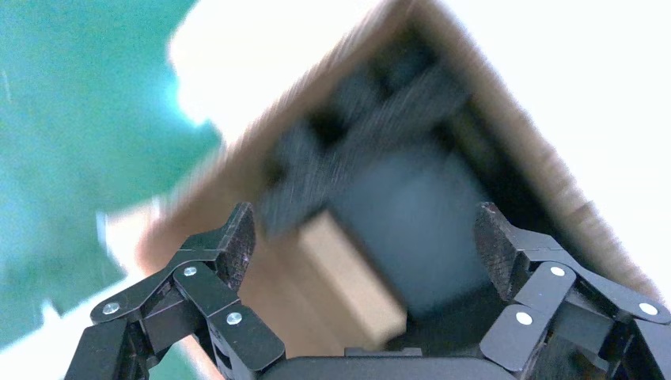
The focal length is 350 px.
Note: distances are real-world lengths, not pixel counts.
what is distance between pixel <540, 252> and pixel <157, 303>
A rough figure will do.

Approximately 5 in.

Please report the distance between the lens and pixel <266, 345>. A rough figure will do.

The depth is 3 in.

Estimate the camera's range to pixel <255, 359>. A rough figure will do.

The depth is 3 in.

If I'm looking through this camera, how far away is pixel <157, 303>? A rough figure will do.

4 in, roughly.

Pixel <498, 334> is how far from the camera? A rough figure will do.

Around 3 in.

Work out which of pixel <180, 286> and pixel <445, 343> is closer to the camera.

Pixel <180, 286> is the nearer one.

